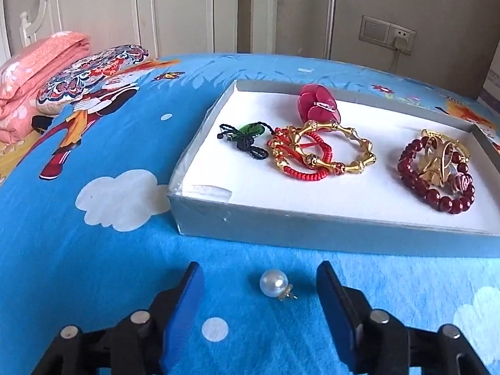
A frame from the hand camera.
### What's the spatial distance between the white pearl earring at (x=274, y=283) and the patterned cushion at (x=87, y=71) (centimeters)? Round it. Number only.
69

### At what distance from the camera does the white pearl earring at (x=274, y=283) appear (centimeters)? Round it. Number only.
12

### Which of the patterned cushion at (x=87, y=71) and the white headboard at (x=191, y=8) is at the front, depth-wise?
patterned cushion

